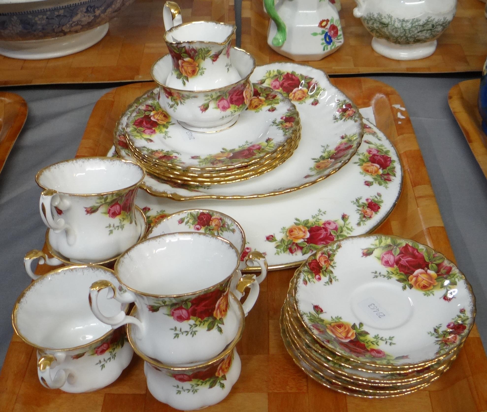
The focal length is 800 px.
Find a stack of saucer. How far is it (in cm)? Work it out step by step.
Pixel: (376, 315)
Endpoints: (280, 324), (474, 308)
Apparent span = sqrt((474 - 280)^2 + (324 - 308)^2) = 195 px
True span ≈ 15.0 cm
Distance = focal length * true span / apparent span = 800 * 15.0 / 195 = 61.5 cm
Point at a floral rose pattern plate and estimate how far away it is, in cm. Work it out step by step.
Pixel: (303, 209)
Endpoints: (149, 223), (398, 194)
Apparent span = sqrt((398 - 149)^2 + (223 - 194)^2) = 251 px
True span ≈ 22.6 cm
Distance = focal length * true span / apparent span = 800 * 22.6 / 251 = 72.0 cm
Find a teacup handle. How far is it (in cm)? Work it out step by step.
Pixel: (48, 215)
Endpoints: (44, 190), (71, 245)
Apparent span = sqrt((71 - 44)^2 + (245 - 190)^2) = 61 px
True span ≈ 4.7 cm
Distance = focal length * true span / apparent span = 800 * 4.7 / 61 = 61.6 cm
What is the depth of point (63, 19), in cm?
91.8
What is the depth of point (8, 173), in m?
0.868
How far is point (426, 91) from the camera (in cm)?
96.1
